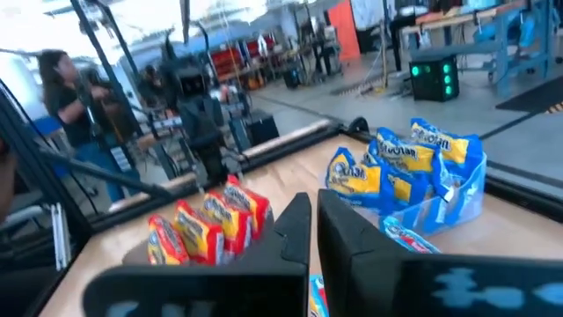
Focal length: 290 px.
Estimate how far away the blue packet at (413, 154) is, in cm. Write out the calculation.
True span ≈ 12.1 cm
Endpoints: (377, 130), (452, 180)
Span in pixels = √((452 − 377)² + (180 − 130)²) = 90 px
Depth = focal length × true span ÷ span in pixels = 290 × 12.1 ÷ 90 = 39.0 cm
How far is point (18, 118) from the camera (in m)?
0.619
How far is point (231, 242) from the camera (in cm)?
36.5
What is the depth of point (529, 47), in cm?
290.1
